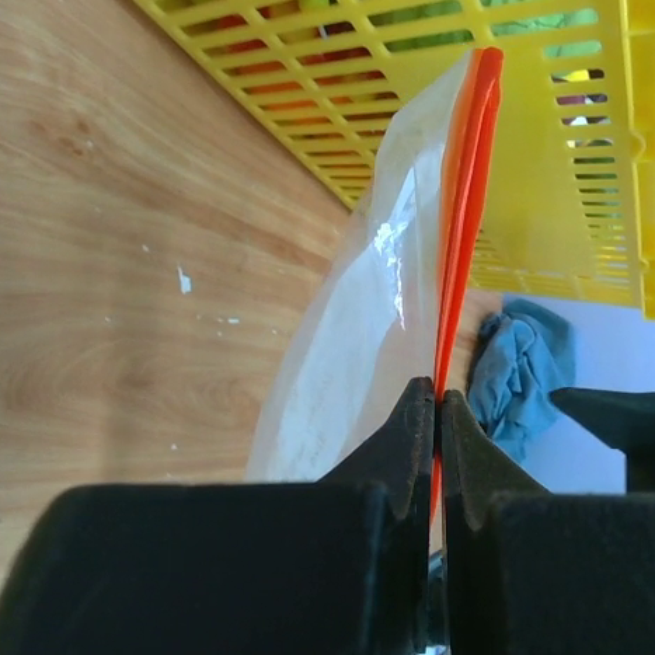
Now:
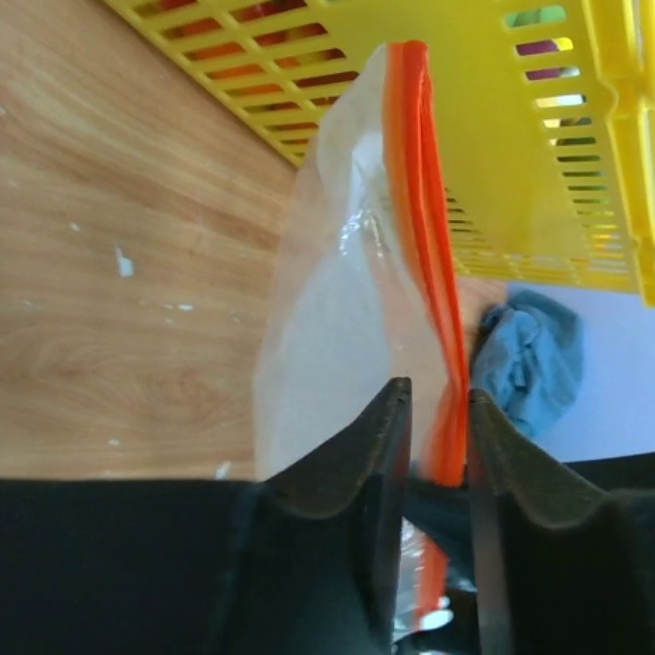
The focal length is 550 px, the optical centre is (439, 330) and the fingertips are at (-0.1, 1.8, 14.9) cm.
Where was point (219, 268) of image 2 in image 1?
[262, 284]
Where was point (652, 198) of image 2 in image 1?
out of view
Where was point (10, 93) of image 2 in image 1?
[98, 128]
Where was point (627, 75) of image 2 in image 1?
out of view
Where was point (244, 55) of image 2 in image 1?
[301, 92]
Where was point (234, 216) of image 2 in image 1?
[275, 235]
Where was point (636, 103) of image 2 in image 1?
out of view
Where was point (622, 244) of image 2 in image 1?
[627, 265]
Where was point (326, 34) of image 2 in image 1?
[383, 79]
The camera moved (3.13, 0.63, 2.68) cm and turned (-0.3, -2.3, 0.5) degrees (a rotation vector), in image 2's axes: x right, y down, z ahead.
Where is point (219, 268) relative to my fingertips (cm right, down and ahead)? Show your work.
In image 1: (262, 284)
Lens distortion: small
With the camera's turn undone = (262, 284) rotated by (0.3, 2.3, -0.5) degrees = (286, 283)
Disparity in x = 286 - 219 = 67 px
Pixels from centre = 286 - 439 = -153 px
Depth = (focal length · move right - pixels from centre · move ahead) / disparity = (550 · 3.13 - (-153) · 2.68) / 67 = (1721.5 - (-410.04)) / 67 = 2131.54 / 67 = 31.8 cm
Right of the camera = (x - centre x) · depth / focal length = (219 - 439) · 31.8 / 550 = -12.7 cm
Down from the camera = (y - centre y) · depth / focal length = (268 - 330) · 31.8 / 550 = -3.6 cm
From the fingertips = (right, down, depth) - fingertips = (-12.7, -3.6, 31.8) - (-0.1, 1.8, 14.9) = (-12.6, -5.4, 16.9) cm
Would the fingertips close on that exact spot? no
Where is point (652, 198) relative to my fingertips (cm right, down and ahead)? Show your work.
In image 1: out of view, so can't triangulate
Estimated depth ≈ 29.2 cm
Right of the camera = (x - centre x) · depth / focal length = (652 - 439) · 29.2 / 550 = 11.3 cm
Down from the camera = (y - centre y) · depth / focal length = (198 - 330) · 29.2 / 550 = -7.0 cm
From the fingertips = (right, down, depth) - fingertips = (11.3, -7.0, 29.2) - (-0.1, 1.8, 14.9) = (11.4, -8.8, 14.3) cm
Would the fingertips close on that exact spot? no
